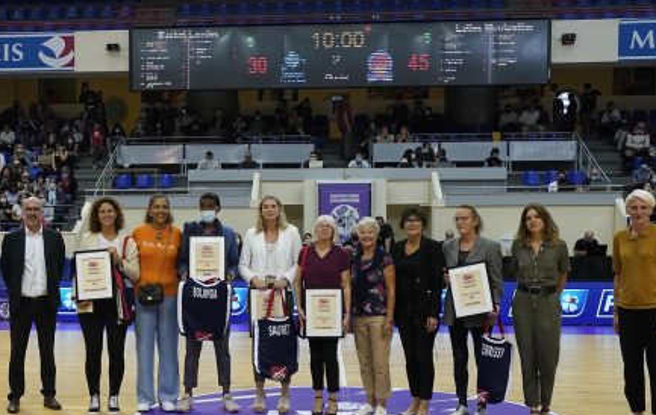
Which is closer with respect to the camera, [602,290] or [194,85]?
[602,290]

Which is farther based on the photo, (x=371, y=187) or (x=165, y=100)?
(x=165, y=100)

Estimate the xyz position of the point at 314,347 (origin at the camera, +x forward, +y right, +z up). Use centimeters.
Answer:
(736, -11, -108)

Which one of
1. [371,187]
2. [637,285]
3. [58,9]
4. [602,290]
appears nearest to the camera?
[637,285]

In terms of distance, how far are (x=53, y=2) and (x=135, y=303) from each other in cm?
2144

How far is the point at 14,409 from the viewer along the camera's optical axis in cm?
757

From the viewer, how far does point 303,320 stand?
7.28 meters

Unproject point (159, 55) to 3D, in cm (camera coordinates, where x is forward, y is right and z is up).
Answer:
(2072, -366, 332)

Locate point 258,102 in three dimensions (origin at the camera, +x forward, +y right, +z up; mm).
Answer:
(27158, -1982, 2992)

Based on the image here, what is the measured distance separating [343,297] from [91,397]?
86.4 inches

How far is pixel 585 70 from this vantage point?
2704 cm

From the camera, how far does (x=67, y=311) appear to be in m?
13.8

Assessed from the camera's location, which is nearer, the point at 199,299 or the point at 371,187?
the point at 199,299

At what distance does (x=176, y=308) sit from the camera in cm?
752

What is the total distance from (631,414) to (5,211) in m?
14.6

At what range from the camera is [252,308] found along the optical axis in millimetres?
7518

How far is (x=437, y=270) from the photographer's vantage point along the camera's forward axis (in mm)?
7207

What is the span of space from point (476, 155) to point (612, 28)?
13.5ft

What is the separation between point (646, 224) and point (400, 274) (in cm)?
178

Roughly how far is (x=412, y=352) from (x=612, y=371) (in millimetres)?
3561

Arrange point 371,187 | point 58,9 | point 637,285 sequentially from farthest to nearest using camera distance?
point 58,9
point 371,187
point 637,285

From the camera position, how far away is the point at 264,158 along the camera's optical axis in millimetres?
21447

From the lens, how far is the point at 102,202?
24.5ft
